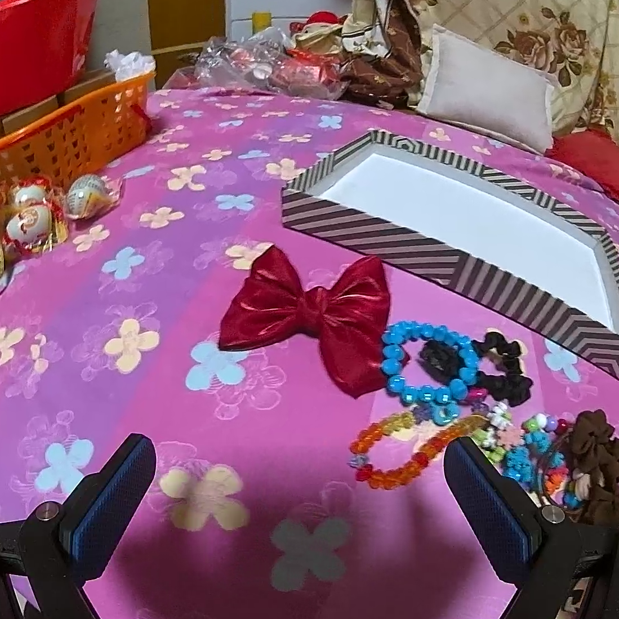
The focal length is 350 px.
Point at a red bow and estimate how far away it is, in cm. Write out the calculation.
Position in the image: (271, 309)
Opposite edges: (226, 312), (384, 328)
Size in pixels = √((384 - 226)² + (328 - 312)²) = 159 px
Physical size ≈ 9.3 cm
Depth = focal length × physical size / size in pixels = 350 × 9.3 / 159 = 20.5 cm
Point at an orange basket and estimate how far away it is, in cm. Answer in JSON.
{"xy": [71, 143], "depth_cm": 30.7}
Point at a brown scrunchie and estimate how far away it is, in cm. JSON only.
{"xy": [584, 441], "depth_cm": 14.1}
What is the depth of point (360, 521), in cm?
14.5
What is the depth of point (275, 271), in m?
0.202
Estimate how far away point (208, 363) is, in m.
0.197
